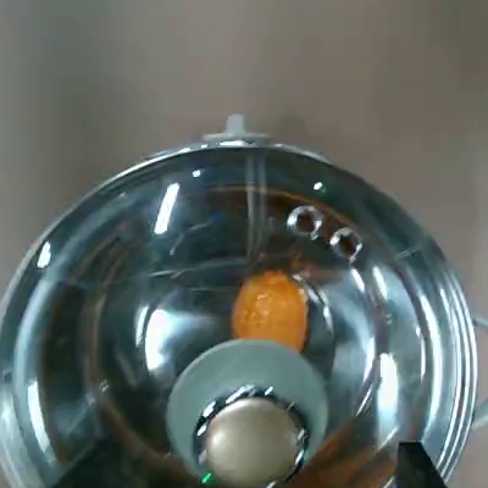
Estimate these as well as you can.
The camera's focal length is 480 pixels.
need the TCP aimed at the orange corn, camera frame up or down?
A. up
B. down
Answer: A
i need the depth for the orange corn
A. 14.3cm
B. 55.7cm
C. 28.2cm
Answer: C
